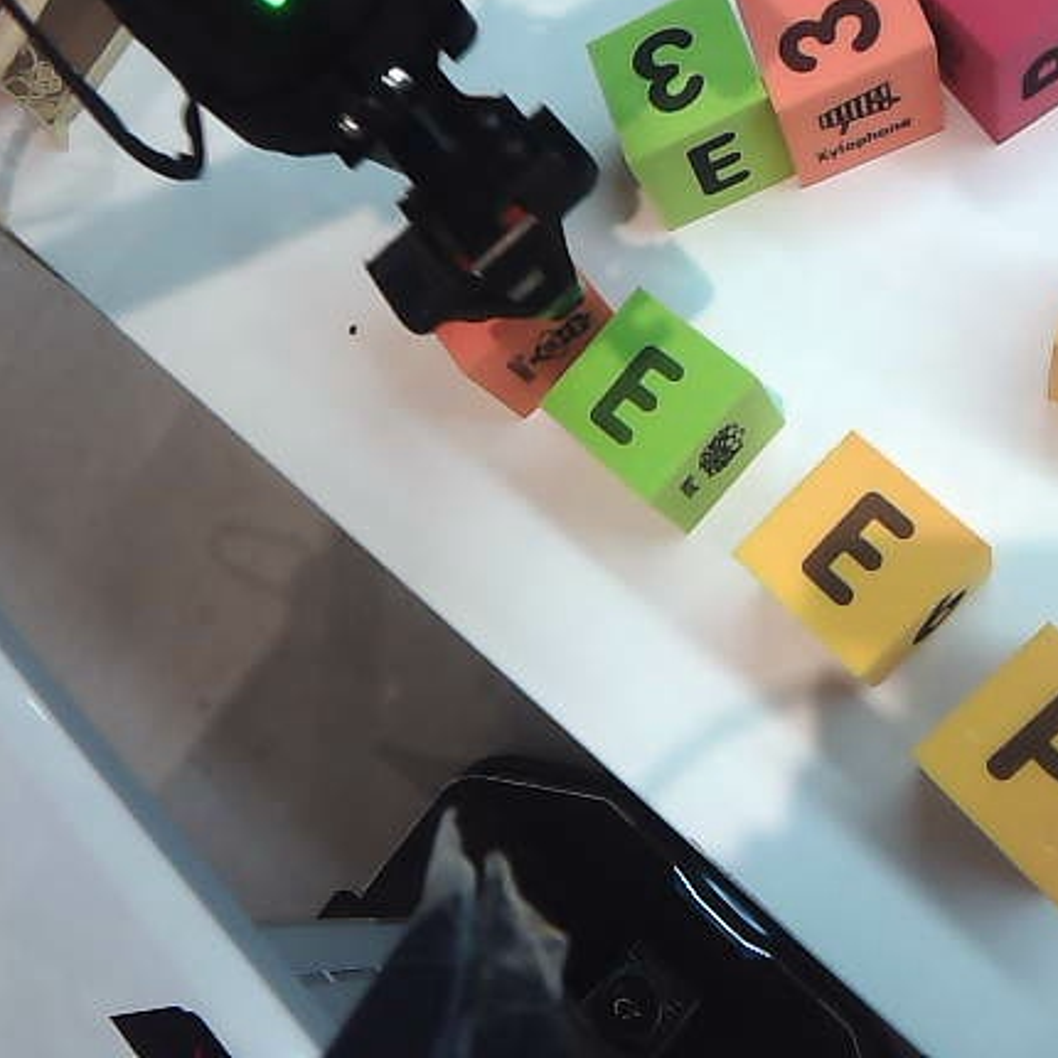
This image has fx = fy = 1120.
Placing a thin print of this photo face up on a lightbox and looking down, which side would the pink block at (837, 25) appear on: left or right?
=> right
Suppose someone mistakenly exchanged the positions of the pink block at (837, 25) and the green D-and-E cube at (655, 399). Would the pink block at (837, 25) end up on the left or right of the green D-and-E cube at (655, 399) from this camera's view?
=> left
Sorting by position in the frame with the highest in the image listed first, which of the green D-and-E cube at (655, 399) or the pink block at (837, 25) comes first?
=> the pink block
